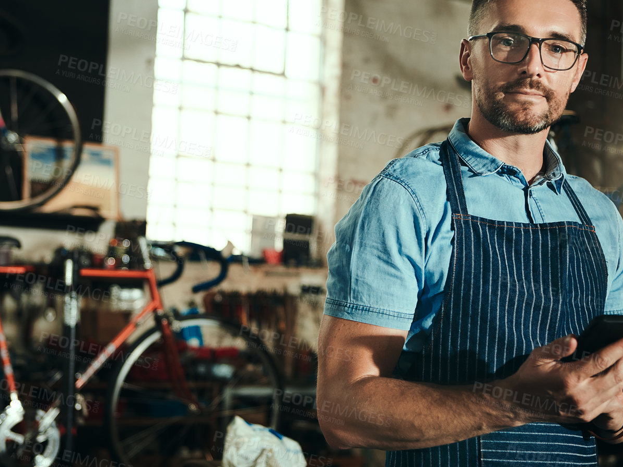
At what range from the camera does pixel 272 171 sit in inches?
207

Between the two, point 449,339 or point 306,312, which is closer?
point 449,339

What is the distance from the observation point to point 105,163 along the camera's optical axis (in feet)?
14.3

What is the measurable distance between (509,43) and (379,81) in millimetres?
4087

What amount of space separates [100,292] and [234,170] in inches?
56.0

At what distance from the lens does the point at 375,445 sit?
3.29ft

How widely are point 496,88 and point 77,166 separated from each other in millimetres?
3403

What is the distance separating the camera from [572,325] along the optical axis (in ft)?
3.86

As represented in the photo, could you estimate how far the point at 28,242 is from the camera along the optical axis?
417 cm

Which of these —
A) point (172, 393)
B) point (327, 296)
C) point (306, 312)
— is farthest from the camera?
point (306, 312)

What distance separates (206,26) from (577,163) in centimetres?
297

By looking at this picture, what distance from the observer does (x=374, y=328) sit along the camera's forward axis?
103cm

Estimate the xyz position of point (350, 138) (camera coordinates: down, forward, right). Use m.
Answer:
(-0.70, 5.13, 0.29)

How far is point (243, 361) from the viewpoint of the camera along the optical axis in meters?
4.13

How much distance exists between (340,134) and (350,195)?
459 mm

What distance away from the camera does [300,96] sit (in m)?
5.39

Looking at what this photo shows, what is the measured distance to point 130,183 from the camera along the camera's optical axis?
4.43m

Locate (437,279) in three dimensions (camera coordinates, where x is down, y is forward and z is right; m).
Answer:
(0.08, 1.13, 0.21)

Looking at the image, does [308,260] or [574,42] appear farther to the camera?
[308,260]

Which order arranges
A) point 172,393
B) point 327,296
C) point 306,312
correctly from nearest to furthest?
point 327,296
point 172,393
point 306,312

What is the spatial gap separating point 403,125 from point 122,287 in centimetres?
239

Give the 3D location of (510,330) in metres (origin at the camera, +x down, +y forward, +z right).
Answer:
(0.16, 1.12, 0.32)

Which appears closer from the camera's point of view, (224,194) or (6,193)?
(6,193)
